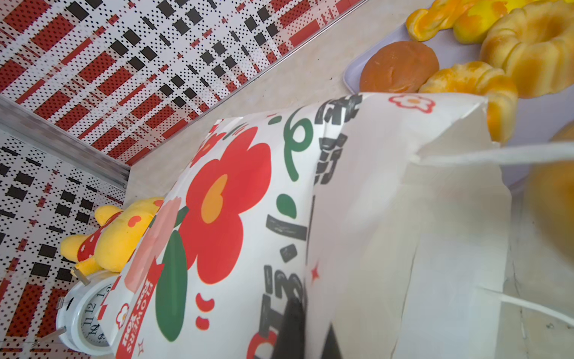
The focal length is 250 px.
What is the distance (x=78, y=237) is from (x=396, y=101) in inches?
19.30

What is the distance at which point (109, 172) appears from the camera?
60.8cm

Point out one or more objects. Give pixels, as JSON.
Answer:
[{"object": "paper bag", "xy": [388, 219]}]

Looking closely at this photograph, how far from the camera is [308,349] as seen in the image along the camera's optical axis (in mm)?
70

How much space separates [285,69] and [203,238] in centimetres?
40.8

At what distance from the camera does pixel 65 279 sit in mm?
463

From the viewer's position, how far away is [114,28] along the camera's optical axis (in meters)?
0.449

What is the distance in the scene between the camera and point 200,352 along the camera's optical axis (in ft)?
0.397

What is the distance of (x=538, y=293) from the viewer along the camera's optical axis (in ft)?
0.579

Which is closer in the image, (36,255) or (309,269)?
(309,269)

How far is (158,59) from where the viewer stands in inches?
19.75

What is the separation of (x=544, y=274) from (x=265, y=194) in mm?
217

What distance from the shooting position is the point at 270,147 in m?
0.143

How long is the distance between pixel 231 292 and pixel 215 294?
1.0 centimetres

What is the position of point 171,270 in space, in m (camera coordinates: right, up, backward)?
(-0.067, -0.050, -0.157)

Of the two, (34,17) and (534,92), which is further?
(34,17)

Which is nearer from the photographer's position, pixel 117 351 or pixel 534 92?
pixel 117 351

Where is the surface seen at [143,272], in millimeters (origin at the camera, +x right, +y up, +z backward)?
(-95, -57, -178)
